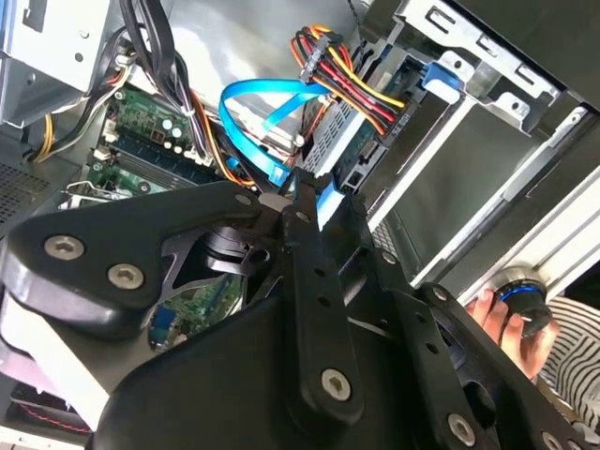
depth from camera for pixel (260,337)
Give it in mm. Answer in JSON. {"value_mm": 74}
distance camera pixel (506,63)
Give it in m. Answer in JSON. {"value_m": 0.150}
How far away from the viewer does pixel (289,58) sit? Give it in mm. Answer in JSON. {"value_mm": 304}
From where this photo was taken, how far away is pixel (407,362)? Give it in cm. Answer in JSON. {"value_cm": 7.9}
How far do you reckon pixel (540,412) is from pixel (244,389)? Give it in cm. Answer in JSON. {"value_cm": 6.9}
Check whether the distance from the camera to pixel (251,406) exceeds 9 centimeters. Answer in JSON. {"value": false}
